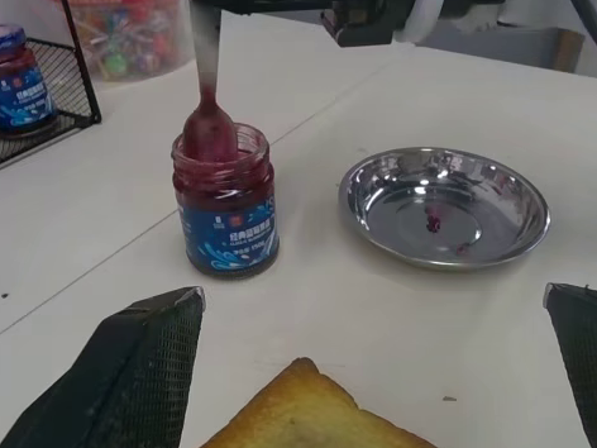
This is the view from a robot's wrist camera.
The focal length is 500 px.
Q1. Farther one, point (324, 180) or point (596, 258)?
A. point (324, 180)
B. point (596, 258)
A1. A. point (324, 180)

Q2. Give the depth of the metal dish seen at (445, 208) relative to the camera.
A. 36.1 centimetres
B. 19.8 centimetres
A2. A. 36.1 centimetres

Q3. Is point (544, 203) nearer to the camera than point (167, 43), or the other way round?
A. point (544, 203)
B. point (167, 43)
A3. A. point (544, 203)

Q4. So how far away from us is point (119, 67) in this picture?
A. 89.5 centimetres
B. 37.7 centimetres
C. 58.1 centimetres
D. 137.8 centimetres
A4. C. 58.1 centimetres

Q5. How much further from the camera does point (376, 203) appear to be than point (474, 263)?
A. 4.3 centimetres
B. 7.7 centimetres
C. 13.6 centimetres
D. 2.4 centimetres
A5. B. 7.7 centimetres

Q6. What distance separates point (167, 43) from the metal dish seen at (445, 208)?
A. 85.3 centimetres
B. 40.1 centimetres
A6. B. 40.1 centimetres

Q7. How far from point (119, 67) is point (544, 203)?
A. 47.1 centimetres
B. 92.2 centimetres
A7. A. 47.1 centimetres

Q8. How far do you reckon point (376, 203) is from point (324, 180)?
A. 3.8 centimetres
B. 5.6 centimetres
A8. B. 5.6 centimetres

